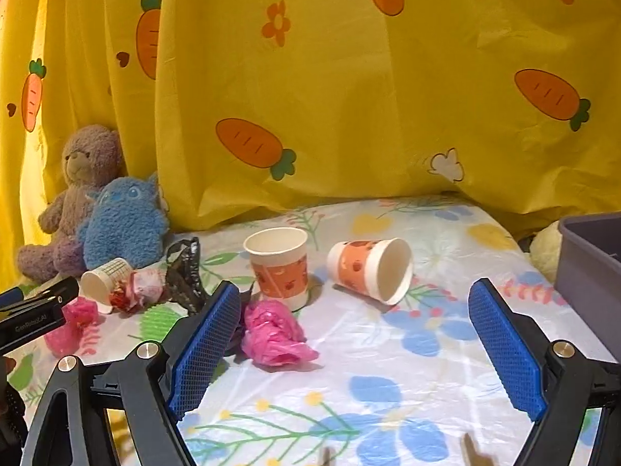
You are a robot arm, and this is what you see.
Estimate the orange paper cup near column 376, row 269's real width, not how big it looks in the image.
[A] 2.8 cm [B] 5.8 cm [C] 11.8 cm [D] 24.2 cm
[B]
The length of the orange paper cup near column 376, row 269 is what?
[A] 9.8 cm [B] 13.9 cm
[A]
